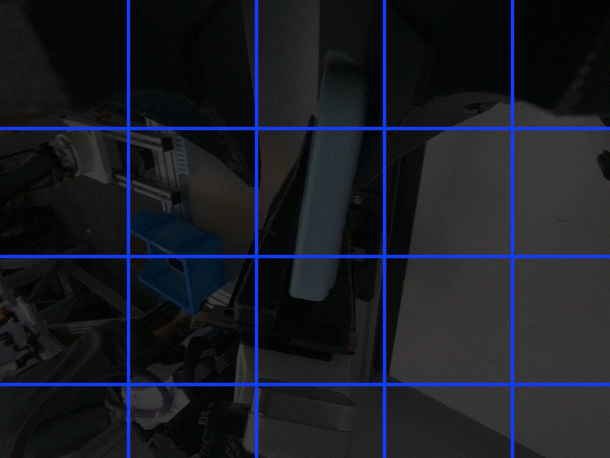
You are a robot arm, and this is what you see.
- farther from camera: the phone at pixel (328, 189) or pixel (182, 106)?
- The phone at pixel (328, 189).
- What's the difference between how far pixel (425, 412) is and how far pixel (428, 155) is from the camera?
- 186 millimetres.
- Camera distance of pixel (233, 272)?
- 866 millimetres.
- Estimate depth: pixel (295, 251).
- 114 millimetres.
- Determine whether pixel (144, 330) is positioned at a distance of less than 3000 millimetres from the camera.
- Yes.
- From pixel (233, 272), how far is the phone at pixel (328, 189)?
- 789 millimetres.
